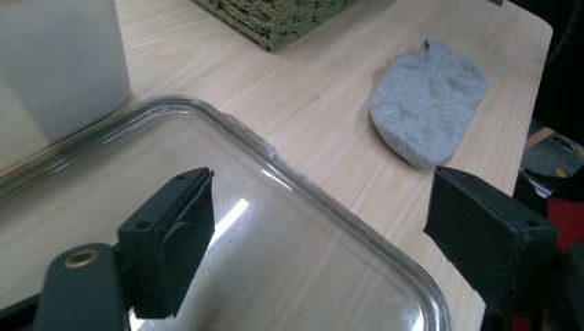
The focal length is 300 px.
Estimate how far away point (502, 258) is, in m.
0.068
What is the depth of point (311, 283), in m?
0.142
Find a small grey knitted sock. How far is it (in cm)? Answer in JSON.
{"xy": [433, 86], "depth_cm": 24.5}
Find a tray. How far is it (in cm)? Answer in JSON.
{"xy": [300, 272], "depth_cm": 14.3}
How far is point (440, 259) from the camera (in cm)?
16.6
